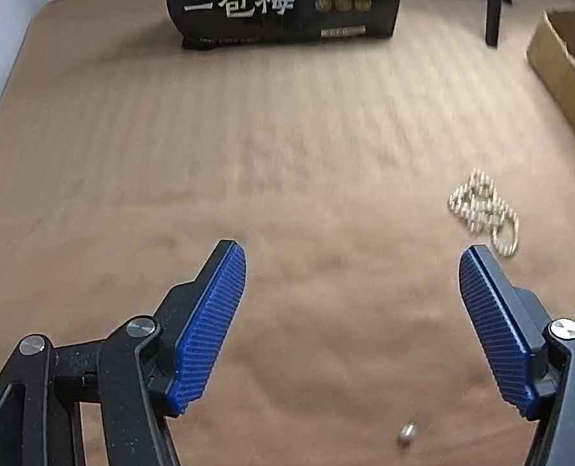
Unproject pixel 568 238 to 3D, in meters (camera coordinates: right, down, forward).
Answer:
(0.213, 0.015, 0.252)

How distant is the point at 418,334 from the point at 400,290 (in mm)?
33

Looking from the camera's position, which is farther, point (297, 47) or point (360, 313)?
point (297, 47)

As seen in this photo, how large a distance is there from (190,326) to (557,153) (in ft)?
1.110

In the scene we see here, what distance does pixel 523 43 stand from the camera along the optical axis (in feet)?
1.188

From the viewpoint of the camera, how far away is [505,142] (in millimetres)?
298

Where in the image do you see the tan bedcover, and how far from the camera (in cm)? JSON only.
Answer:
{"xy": [218, 154], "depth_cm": 31.9}

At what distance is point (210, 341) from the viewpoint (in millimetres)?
95

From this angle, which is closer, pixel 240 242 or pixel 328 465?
pixel 328 465

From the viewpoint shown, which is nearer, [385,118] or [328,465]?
[328,465]

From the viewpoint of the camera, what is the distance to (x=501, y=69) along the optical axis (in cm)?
34.2

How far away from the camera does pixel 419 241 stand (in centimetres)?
26.9

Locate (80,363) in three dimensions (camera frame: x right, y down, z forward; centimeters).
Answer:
(-4.7, 3.2, 7.8)

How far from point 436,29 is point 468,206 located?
233 millimetres

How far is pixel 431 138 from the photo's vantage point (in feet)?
1.009

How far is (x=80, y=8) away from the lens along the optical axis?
444mm

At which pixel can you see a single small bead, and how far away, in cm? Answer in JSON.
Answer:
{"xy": [407, 431], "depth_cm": 21.3}

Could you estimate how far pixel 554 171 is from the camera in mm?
279

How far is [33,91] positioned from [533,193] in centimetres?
52.9
